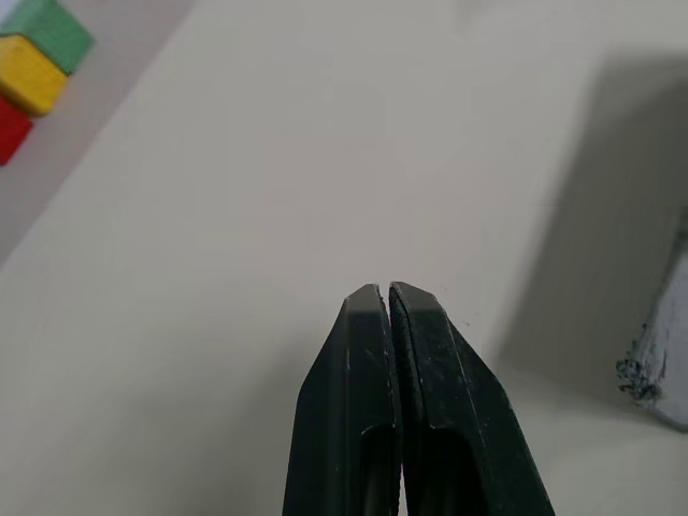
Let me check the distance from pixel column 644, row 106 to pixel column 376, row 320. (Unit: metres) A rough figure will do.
It's about 0.15 metres.
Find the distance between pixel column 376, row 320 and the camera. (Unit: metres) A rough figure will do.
0.08 metres from the camera.
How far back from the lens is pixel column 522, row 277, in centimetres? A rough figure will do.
Approximately 15 centimetres.
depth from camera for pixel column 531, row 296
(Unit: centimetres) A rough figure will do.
Somewhere near 14 centimetres.
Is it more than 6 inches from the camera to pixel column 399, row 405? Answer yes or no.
No
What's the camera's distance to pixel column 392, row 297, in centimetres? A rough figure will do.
Around 9 centimetres.
